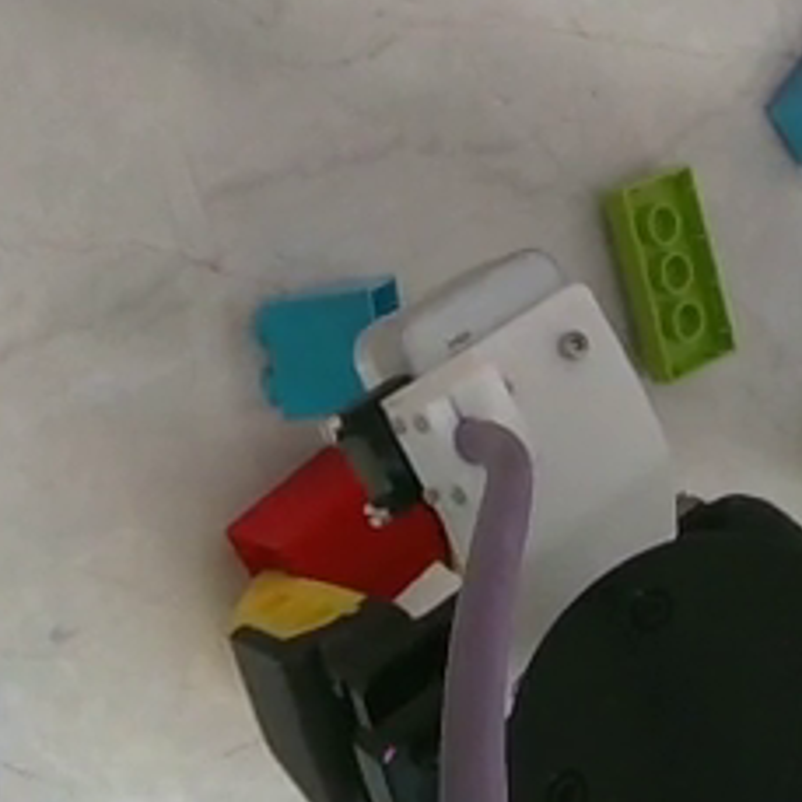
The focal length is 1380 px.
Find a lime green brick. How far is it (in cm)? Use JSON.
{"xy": [684, 330], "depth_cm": 44.0}
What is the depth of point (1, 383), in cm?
32.7
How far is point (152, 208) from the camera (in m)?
0.35
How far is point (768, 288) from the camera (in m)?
0.47
